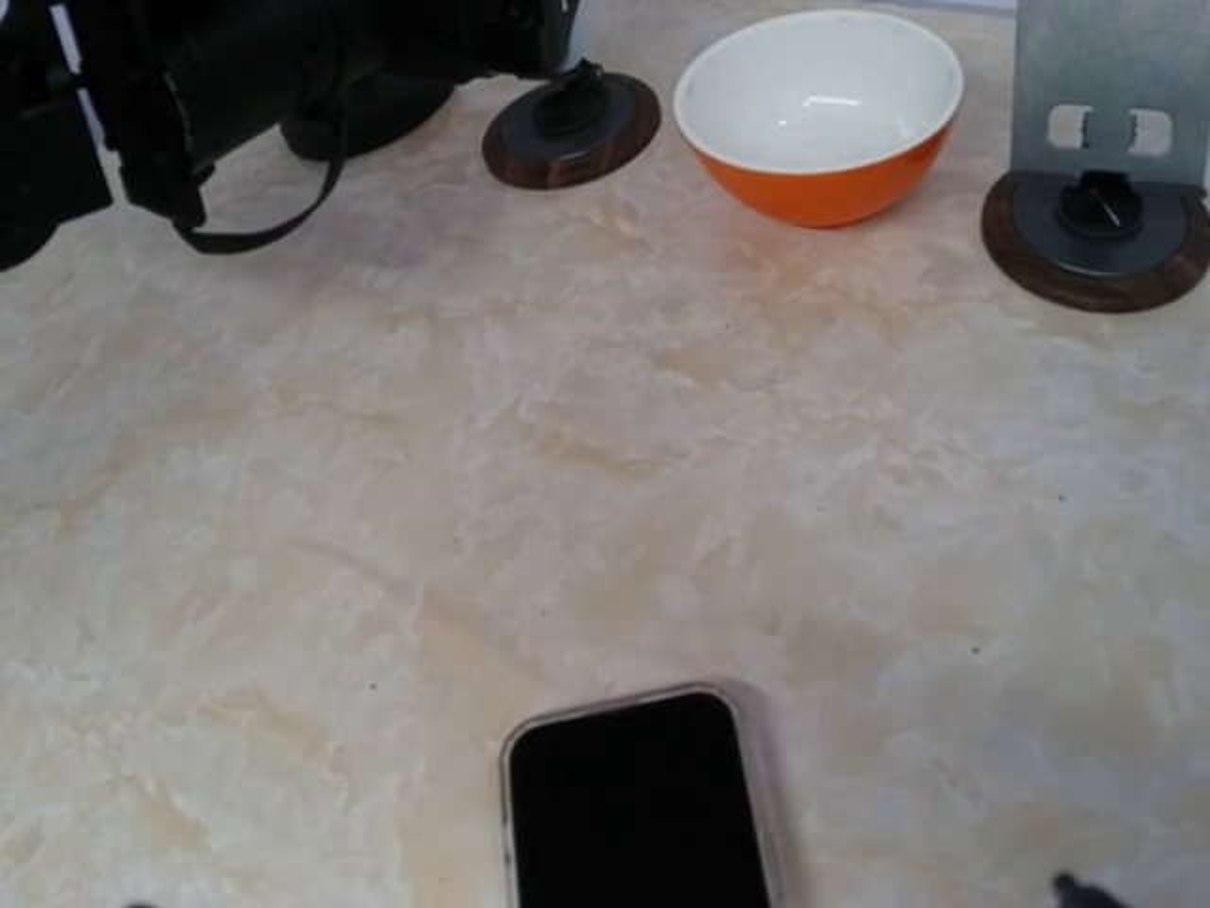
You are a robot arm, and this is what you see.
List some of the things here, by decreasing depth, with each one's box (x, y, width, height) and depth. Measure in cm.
orange bowl: [673, 9, 291, 218], 40.6 cm
metal phone stand: [983, 0, 227, 312], 34.8 cm
black smartphone: [503, 687, 270, 221], 26.7 cm

